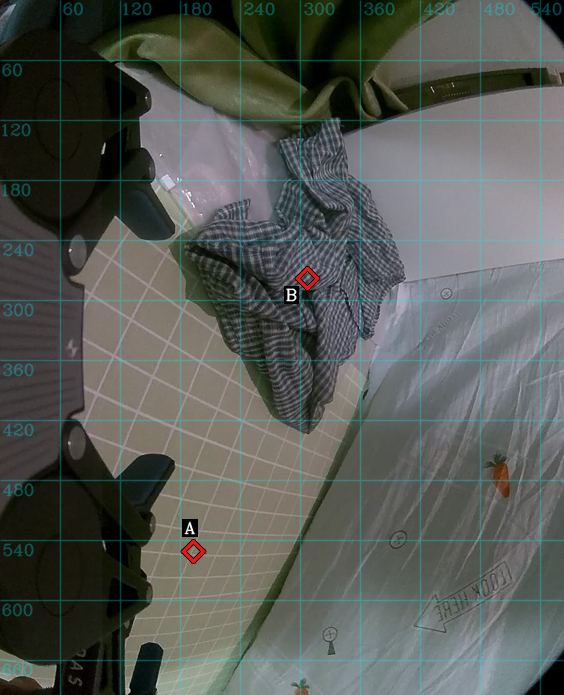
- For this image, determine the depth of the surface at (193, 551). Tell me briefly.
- Looks like 13.7 in.
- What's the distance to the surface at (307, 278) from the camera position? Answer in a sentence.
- Its depth is about 15.8 in.
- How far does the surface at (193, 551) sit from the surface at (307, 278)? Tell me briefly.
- About 15.1 in, straight-line.
